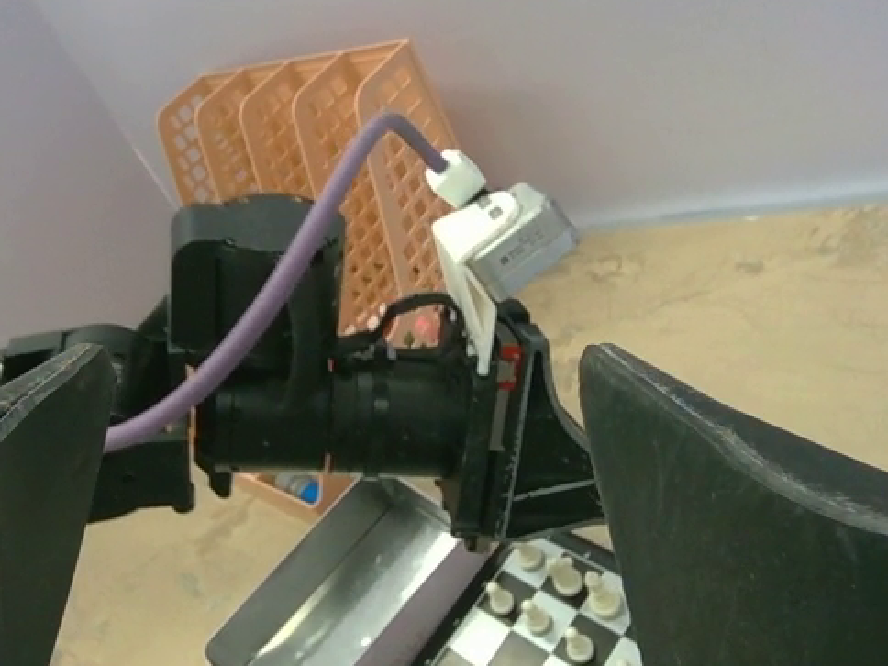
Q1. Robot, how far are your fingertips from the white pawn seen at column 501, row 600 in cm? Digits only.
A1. 43.2

